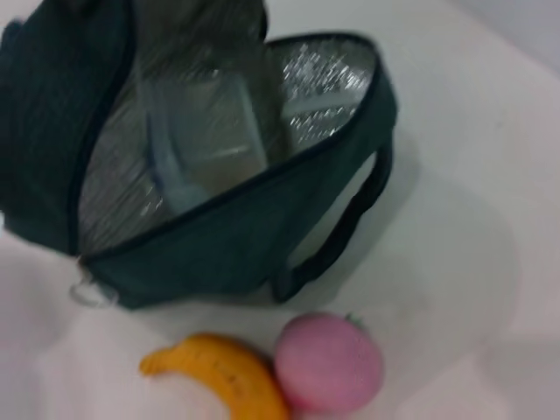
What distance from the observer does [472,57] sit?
479mm

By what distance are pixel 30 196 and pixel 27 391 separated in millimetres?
181

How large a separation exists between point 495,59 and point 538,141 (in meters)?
0.094

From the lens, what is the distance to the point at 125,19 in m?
0.256

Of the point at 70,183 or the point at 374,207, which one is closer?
the point at 70,183

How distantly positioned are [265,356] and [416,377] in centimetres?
10.0

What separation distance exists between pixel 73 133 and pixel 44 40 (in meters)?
0.045

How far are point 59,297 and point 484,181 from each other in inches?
13.43

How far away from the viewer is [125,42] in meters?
0.258

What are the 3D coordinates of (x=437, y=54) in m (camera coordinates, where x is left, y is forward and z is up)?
(-0.138, 0.485, 0.143)

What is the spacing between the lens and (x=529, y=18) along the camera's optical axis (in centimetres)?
46.7

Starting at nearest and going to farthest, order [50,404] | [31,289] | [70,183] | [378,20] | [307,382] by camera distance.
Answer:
[70,183]
[307,382]
[50,404]
[31,289]
[378,20]

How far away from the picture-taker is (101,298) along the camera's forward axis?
0.409 metres

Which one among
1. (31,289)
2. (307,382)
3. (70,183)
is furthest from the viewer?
(31,289)

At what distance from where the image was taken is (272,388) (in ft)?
1.059

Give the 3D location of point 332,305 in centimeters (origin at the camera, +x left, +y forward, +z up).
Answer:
(-3.2, 37.1, -6.6)

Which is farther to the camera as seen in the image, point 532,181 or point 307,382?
point 532,181

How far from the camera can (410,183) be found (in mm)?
420

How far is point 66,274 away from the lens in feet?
1.404

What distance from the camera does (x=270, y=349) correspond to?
36.5 centimetres

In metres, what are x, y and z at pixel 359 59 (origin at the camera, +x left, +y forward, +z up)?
(-0.046, 0.332, 0.095)

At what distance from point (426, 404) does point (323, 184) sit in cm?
15.9
